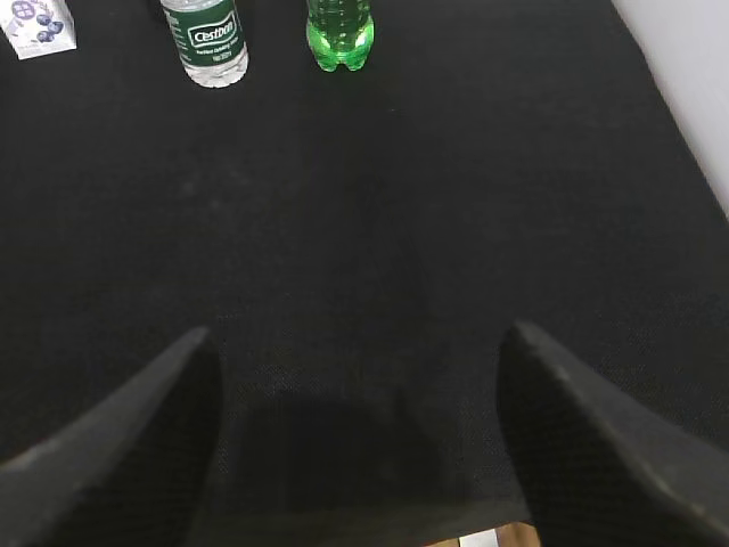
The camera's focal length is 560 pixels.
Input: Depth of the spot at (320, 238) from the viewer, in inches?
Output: 16.2
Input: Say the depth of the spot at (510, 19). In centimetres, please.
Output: 54.6
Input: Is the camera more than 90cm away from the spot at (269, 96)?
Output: No
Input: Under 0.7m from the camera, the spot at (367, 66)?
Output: Yes
